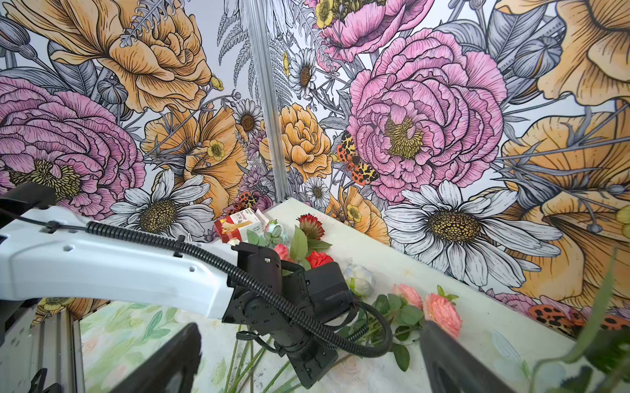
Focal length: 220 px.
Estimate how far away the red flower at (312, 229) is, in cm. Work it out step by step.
Physical size ≈ 9.2 cm
Edges: (302, 215), (320, 239)
Size in pixels = √((320 - 302)² + (239 - 215)²) = 30 px
Depth = focal length × physical size / size in pixels = 220 × 9.2 / 30 = 67.5 cm
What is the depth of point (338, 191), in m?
0.741
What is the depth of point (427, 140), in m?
0.485
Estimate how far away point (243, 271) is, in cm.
22.1
